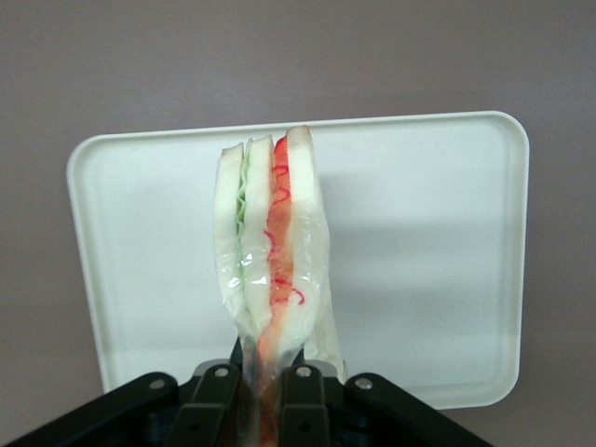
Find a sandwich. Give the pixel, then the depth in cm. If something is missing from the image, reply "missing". (270, 252), 14.5 centimetres
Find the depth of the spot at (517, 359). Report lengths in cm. 34.0 centimetres
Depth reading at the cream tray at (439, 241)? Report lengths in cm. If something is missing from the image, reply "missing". 31.9 centimetres
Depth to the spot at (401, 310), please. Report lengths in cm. 32.9 centimetres
